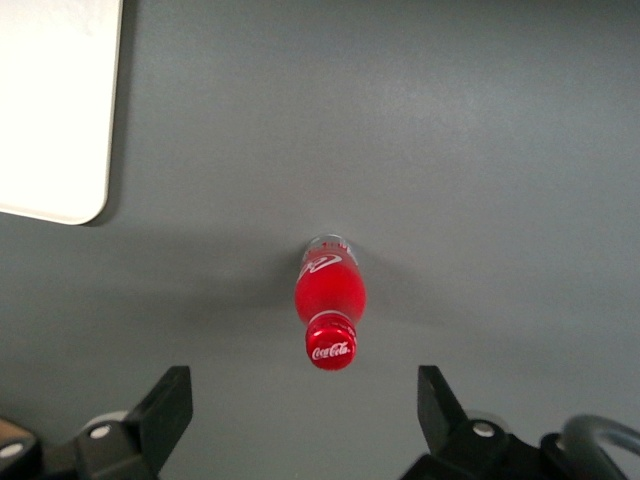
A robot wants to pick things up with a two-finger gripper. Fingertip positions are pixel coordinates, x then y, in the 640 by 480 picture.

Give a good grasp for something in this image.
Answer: [[286, 317], [375, 310]]

